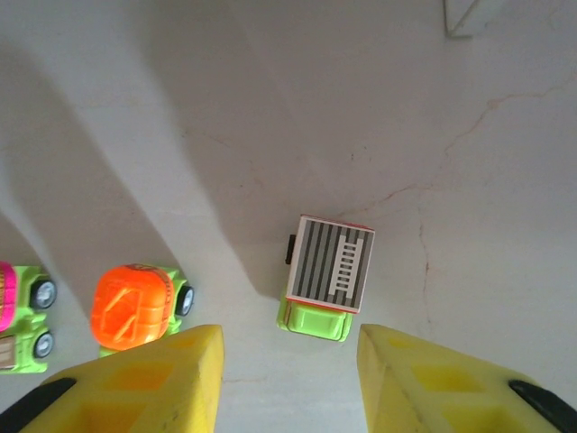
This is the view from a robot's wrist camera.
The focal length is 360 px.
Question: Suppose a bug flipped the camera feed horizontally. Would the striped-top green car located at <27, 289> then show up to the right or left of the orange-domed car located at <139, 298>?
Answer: right

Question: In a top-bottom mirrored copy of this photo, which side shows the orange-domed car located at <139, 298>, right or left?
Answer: left

